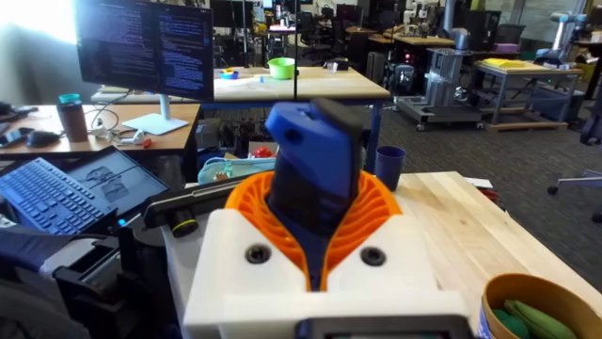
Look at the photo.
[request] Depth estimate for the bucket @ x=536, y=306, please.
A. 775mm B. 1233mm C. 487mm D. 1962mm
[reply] C
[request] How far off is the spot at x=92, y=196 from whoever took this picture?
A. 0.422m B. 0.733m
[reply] B
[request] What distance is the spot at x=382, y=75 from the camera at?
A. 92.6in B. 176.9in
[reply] B
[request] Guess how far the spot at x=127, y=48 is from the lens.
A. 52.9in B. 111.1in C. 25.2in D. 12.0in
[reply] A
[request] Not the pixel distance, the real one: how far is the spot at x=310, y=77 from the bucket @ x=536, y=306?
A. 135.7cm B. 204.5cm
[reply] B
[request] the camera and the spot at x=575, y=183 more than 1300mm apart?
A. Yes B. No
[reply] A
